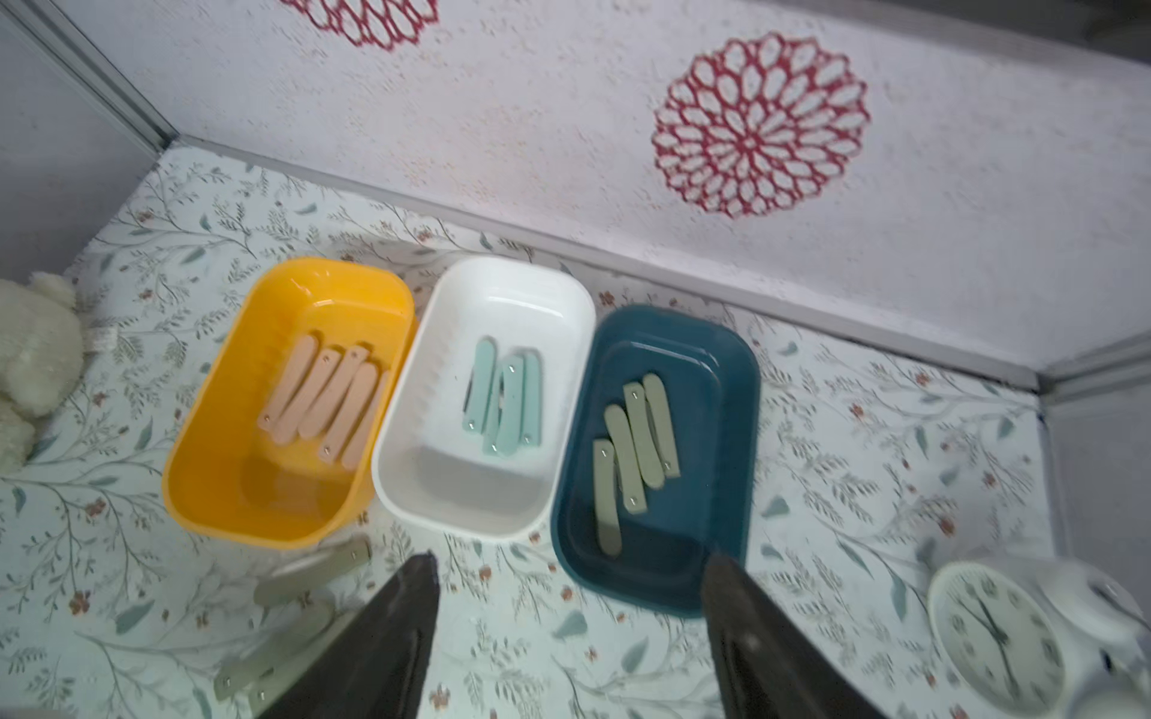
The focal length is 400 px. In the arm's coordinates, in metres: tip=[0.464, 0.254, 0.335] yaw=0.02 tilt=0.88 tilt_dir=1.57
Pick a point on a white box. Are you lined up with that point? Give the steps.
White box: pixel (429, 312)
Where the gripper would land if it went straight down: (566, 554)
Offset right in the image ≈ -0.136 m
Offset up in the image ≈ 0.201 m
Image right, in the arm's axes = (cos(yaw), sin(yaw)) = (cos(0.02), sin(0.02)) = (1.000, 0.020)
Image up, in the arm's axes = (-sin(yaw), cos(yaw)) = (-0.020, 1.000)
Move = offset right × image right + offset up × image up = -0.136 × (1.000, 0.020) + 0.201 × (-0.020, 1.000) = (-0.140, 0.198) m
Target = tip + move = (0.464, 0.254) + (-0.140, 0.198) = (0.324, 0.452) m
Length of the move = √((-0.140)² + 0.198²) = 0.242 m
Lined up (within 0.02 m)? 0.242 ≥ 0.02, so no
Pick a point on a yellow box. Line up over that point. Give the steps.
Yellow box: pixel (205, 436)
Where the gripper would land if it went straight down: (566, 554)
Offset right in the image ≈ -0.333 m
Offset up in the image ≈ 0.090 m
Image right, in the arm's axes = (cos(yaw), sin(yaw)) = (cos(0.02), sin(0.02)) = (1.000, 0.020)
Image up, in the arm's axes = (-sin(yaw), cos(yaw)) = (-0.020, 1.000)
Move = offset right × image right + offset up × image up = -0.333 × (1.000, 0.020) + 0.090 × (-0.020, 1.000) = (-0.335, 0.083) m
Target = tip + move = (0.464, 0.254) + (-0.335, 0.083) = (0.129, 0.337) m
Length of the move = √((-0.335)² + 0.083²) = 0.345 m
Already lined up (within 0.02 m)? 0.345 ≥ 0.02, so no
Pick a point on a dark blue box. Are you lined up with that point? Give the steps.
Dark blue box: pixel (735, 385)
Where the gripper would land if it went straight down: (566, 554)
Offset right in the image ≈ 0.175 m
Offset up in the image ≈ 0.149 m
Image right, in the arm's axes = (cos(yaw), sin(yaw)) = (cos(0.02), sin(0.02)) = (1.000, 0.020)
Image up, in the arm's axes = (-sin(yaw), cos(yaw)) = (-0.020, 1.000)
Move = offset right × image right + offset up × image up = 0.175 × (1.000, 0.020) + 0.149 × (-0.020, 1.000) = (0.172, 0.152) m
Target = tip + move = (0.464, 0.254) + (0.172, 0.152) = (0.636, 0.406) m
Length of the move = √(0.172² + 0.152²) = 0.230 m
Lined up (within 0.02 m)? 0.230 ≥ 0.02, so no
